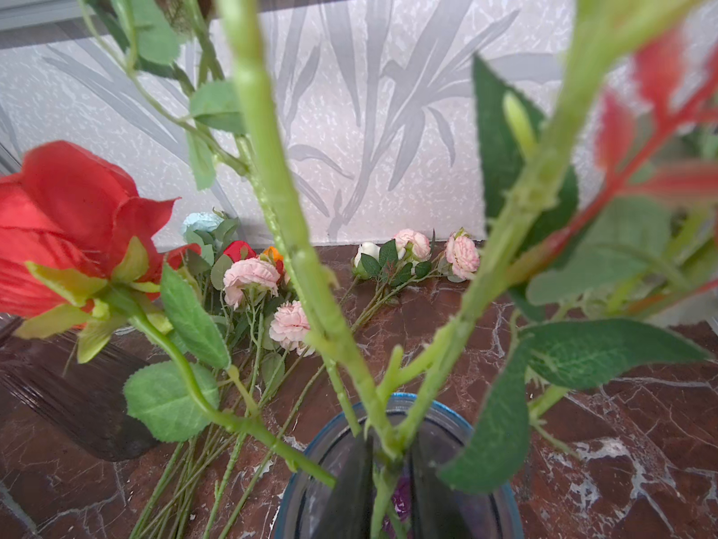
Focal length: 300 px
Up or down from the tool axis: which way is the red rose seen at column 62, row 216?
The gripper should go up.
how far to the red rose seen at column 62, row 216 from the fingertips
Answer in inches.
Roughly 5.4 in.
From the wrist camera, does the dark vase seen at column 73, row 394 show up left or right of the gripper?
I'm going with left.
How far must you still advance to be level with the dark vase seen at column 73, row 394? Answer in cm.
16.0 cm along the approach axis.
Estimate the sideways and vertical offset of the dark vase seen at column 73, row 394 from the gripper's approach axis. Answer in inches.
You'd move 12.2 in left and 5.9 in down.
